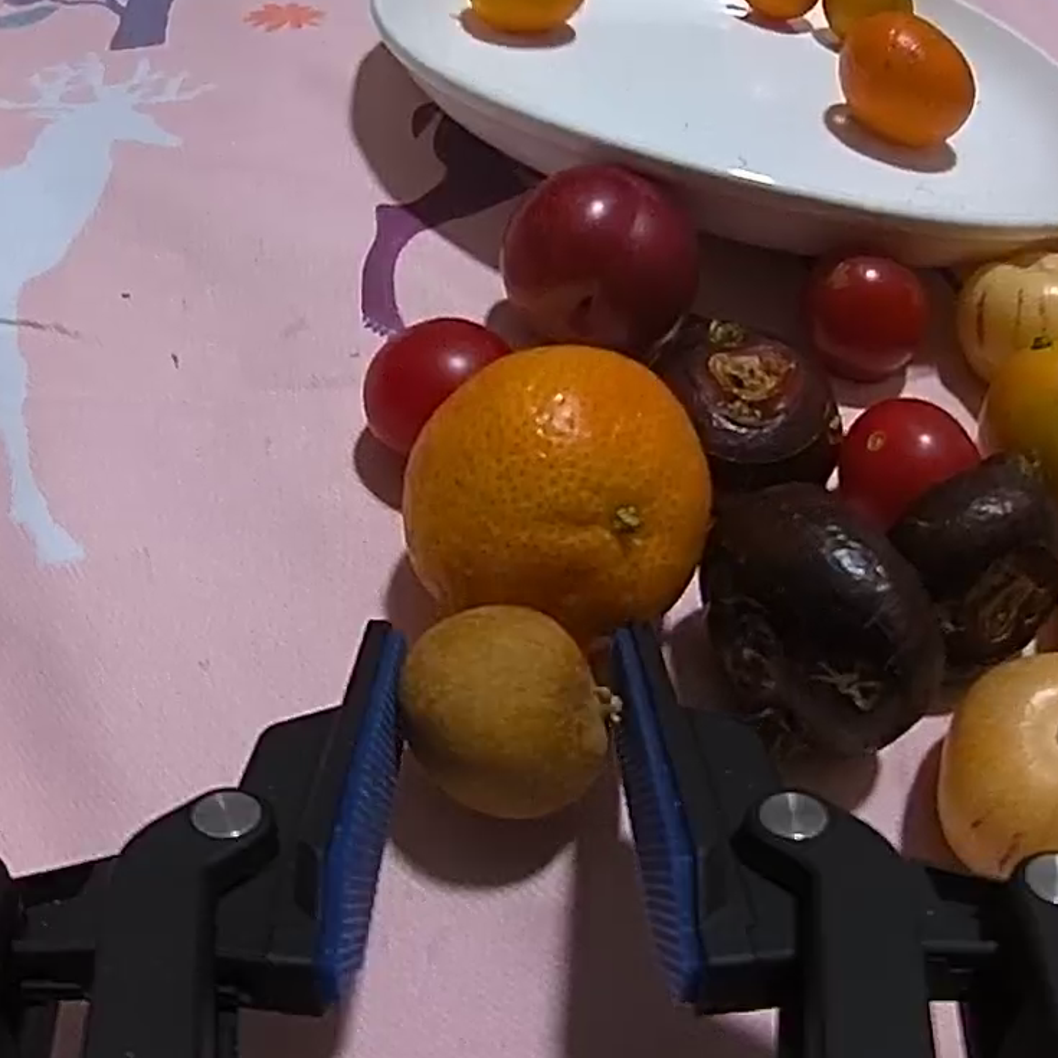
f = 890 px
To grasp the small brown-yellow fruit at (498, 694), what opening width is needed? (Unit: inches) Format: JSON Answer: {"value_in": 1.0}
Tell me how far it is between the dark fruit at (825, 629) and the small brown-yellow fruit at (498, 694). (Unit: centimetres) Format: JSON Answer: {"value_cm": 4.5}
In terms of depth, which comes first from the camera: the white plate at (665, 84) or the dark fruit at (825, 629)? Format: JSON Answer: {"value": "dark fruit"}
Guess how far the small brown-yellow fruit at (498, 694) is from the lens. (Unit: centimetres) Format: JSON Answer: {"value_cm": 10.4}
